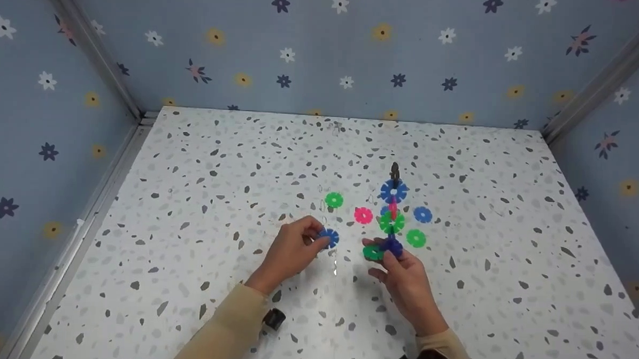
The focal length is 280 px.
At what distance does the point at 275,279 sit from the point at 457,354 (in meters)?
0.284

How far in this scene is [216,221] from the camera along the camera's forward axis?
2.025 ft

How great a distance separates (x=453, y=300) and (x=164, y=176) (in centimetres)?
69.1

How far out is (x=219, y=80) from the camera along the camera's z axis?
0.750 metres

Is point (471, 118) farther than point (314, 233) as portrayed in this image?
Yes

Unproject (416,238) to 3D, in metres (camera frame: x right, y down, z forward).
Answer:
(0.212, 0.129, 0.612)

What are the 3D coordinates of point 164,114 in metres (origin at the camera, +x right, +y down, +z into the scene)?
(-0.435, -0.182, 0.798)

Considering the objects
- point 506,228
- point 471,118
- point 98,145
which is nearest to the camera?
point 506,228

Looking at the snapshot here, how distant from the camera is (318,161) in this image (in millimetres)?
722

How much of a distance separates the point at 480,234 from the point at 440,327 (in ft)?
0.951

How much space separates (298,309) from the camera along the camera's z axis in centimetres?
51.8

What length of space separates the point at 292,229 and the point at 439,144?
0.518m

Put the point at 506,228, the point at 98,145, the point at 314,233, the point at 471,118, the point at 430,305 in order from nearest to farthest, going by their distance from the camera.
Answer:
1. the point at 430,305
2. the point at 314,233
3. the point at 506,228
4. the point at 98,145
5. the point at 471,118

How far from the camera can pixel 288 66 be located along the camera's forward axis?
27.97 inches

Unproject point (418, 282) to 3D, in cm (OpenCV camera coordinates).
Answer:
(15.3, 16.0, 43.3)

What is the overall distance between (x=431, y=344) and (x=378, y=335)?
0.114m

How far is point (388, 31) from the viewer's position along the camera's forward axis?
63.8 cm

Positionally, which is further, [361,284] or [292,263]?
[361,284]

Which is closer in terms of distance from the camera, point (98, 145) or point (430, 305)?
point (430, 305)

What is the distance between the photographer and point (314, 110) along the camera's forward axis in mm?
809

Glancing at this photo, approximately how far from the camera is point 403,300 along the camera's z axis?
442 mm

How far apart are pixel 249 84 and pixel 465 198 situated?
2.039ft

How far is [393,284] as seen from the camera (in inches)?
18.25
